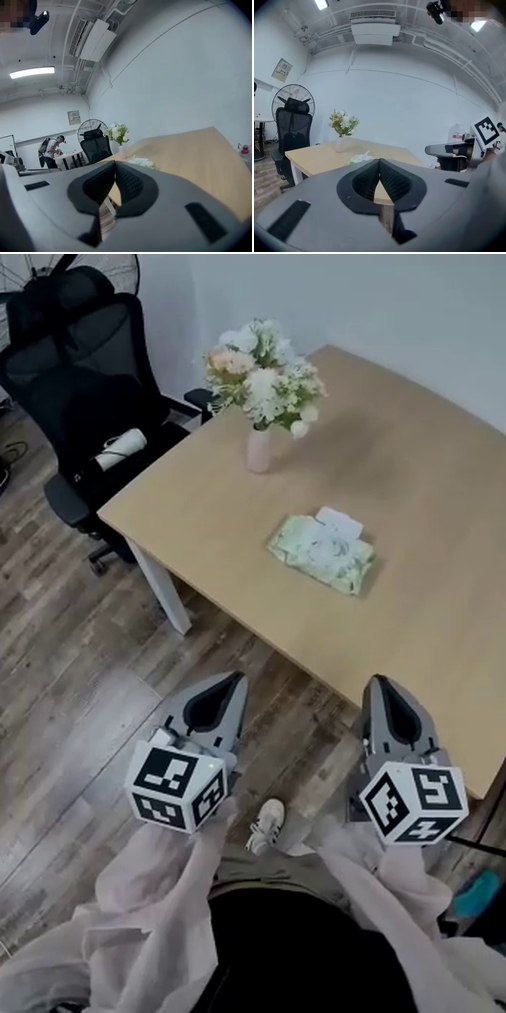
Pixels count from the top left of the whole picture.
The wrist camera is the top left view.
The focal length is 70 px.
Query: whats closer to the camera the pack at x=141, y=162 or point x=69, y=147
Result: pack at x=141, y=162
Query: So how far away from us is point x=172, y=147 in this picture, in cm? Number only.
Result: 55.2
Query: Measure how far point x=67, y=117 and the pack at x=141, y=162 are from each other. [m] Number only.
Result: 3.026
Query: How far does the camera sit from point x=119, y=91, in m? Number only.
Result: 1.503
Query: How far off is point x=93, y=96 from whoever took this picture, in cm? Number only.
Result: 241.1
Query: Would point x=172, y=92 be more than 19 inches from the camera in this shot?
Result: Yes
